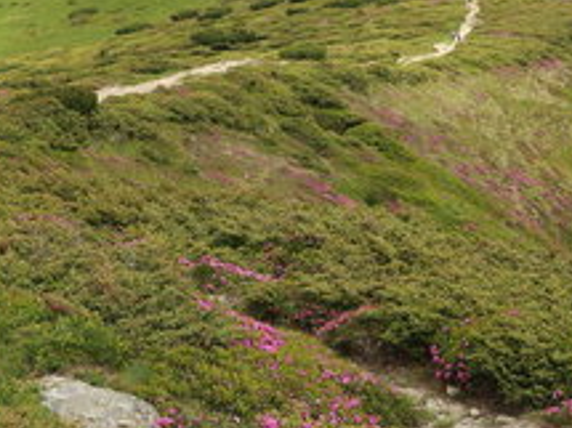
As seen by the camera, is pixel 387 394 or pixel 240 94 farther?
pixel 240 94

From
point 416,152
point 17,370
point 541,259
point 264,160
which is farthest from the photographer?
point 416,152

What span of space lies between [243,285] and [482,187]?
2208 centimetres

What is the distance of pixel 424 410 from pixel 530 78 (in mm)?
37549

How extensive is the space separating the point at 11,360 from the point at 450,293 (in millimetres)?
10543

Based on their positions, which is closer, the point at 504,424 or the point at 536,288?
the point at 504,424

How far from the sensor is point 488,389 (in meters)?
18.8

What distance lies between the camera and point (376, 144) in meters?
41.0

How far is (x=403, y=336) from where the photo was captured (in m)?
20.1

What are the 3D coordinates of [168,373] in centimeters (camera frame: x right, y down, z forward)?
(-207, 279, 1610)

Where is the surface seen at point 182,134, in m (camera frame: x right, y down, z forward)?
(-4.13, -3.24, 35.16)

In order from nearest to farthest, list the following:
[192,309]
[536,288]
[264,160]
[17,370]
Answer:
[17,370] → [192,309] → [536,288] → [264,160]

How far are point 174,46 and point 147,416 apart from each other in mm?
47308

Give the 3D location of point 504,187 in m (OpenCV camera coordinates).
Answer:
(10.45, -1.33, 42.14)

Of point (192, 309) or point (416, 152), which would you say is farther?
point (416, 152)

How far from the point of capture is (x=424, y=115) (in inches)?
1774

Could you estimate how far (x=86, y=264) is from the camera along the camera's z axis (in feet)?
66.1

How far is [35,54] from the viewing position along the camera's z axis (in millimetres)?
65700

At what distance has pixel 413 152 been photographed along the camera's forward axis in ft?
137

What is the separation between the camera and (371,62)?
162ft

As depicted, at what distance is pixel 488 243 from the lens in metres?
29.4

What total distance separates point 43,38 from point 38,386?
202 feet

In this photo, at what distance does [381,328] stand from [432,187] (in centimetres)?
1959
